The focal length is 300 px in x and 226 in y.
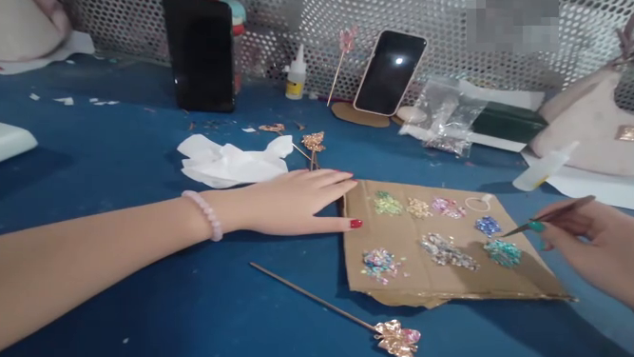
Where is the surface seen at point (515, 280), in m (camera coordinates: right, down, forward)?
(0.178, 0.121, 0.250)

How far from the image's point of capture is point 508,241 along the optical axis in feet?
0.991

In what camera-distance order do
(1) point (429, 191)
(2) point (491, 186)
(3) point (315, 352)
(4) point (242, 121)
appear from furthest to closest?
(4) point (242, 121) → (2) point (491, 186) → (1) point (429, 191) → (3) point (315, 352)

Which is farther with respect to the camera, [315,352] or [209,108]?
[209,108]

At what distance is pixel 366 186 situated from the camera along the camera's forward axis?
34.4cm

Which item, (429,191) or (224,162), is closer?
(224,162)

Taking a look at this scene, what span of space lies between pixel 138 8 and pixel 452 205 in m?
0.603

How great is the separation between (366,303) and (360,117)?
1.360 ft

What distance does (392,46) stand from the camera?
484 mm

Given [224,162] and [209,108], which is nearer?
[224,162]

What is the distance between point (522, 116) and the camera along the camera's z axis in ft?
1.697

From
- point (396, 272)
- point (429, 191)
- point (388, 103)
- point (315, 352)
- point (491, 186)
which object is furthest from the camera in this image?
point (388, 103)

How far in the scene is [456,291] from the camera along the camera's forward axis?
229mm

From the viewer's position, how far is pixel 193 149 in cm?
33.0

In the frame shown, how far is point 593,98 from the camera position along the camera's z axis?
44.9cm

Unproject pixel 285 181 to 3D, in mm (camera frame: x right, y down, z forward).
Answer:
(-31, 5, 299)

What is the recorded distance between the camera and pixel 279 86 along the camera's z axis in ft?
2.019

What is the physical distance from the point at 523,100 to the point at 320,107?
1.082ft

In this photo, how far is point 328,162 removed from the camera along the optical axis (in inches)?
15.12

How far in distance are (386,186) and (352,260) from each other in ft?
0.481

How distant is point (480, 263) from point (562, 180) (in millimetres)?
307

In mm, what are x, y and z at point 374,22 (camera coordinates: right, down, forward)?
(228, -800, 1296)

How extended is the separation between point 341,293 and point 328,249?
53 millimetres
